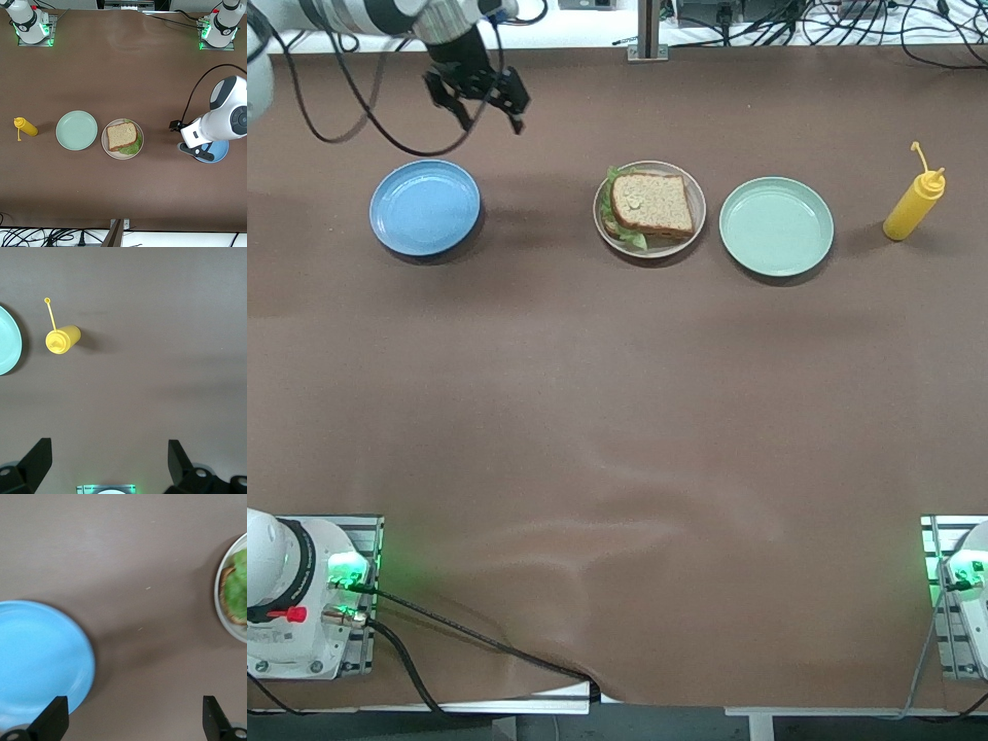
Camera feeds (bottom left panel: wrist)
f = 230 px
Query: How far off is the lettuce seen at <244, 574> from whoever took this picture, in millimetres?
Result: 313 mm
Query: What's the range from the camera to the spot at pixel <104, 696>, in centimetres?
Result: 38.9 cm
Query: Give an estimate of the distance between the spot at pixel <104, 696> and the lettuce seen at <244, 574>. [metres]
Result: 0.293 m
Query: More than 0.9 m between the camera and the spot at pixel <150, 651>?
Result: no
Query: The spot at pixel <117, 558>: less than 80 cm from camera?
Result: yes
